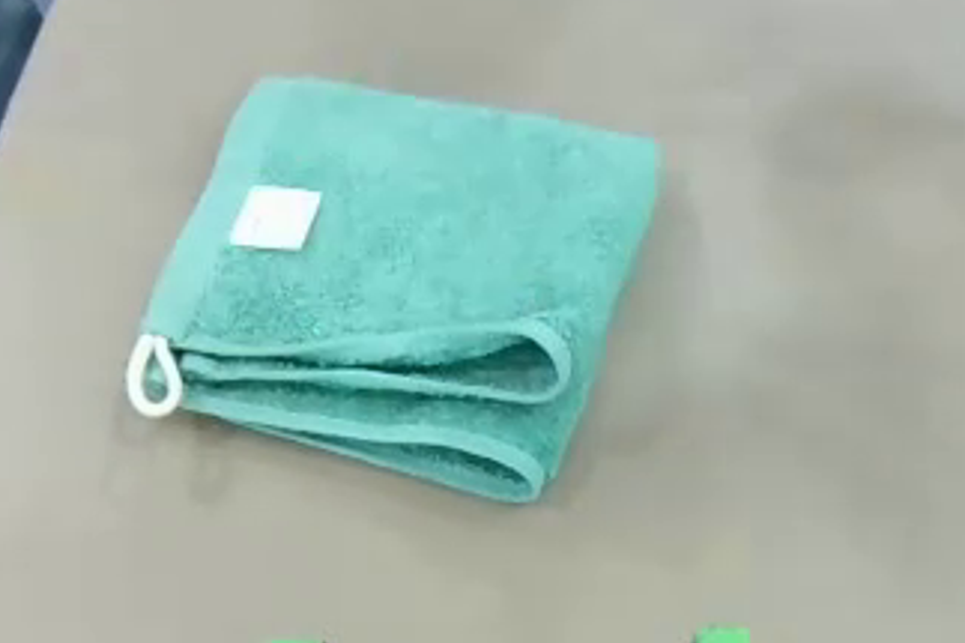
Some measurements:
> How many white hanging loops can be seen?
One
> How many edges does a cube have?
A cube has twelve edges.
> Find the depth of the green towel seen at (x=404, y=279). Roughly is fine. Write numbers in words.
four hundred thirty-six millimetres
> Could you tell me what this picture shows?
A folded teal towel with a white tag and a white hanging loop lies on a plain grayish-beige surface, with bits of bright green at the bottom edge.
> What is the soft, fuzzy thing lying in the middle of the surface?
A folded teal towel
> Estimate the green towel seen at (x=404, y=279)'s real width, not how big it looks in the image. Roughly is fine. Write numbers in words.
one hundred seventy-eight millimetres
